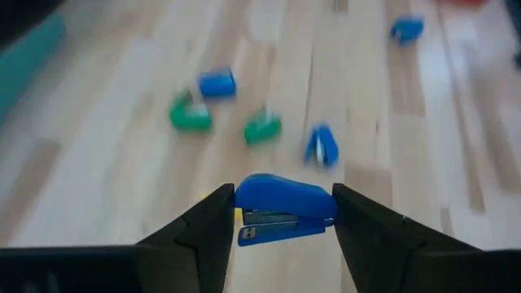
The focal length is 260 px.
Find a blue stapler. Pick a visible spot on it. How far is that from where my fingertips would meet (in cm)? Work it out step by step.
Where the fingertips would meet: pixel (286, 195), depth ≈ 11.0 cm
Blue stapler: pixel (284, 208), depth ≈ 9.7 cm
Ahead = object depth - fingertip depth = 9.7 - 11.0 = -1.3 cm
Right of the fingertips ≈ -0.2 cm
Down from the fingertips ≈ 0.3 cm
Distance = √(ahead² + right² + down²) = √((-1.3)² + (-0.2)² + 0.3²) = 1.3 cm
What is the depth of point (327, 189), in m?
0.243
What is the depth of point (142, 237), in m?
0.215
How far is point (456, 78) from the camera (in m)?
0.316
